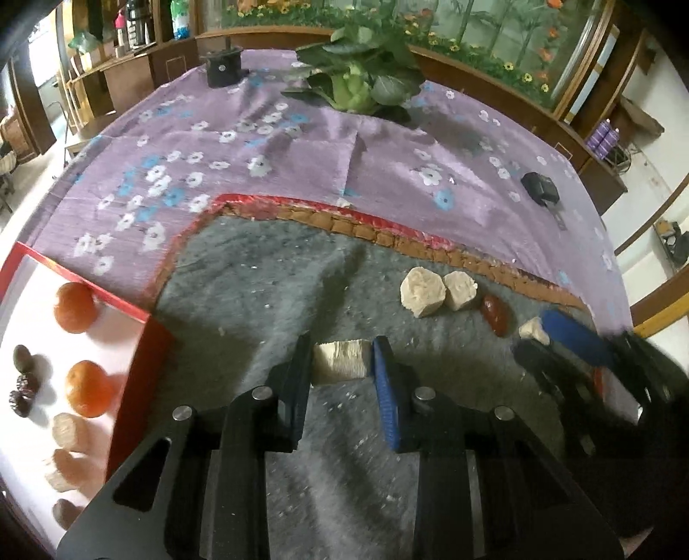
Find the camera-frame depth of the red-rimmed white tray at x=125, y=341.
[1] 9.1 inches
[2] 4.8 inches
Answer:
[2]
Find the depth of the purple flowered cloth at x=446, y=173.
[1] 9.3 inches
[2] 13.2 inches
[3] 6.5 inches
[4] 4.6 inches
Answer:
[1]
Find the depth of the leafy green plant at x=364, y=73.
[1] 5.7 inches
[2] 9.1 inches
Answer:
[2]
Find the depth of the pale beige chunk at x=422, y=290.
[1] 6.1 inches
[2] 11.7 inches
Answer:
[1]
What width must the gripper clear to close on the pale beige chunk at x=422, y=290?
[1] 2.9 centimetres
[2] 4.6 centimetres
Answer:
[1]
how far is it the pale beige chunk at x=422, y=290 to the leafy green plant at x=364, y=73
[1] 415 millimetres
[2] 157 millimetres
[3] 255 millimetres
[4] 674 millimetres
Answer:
[3]
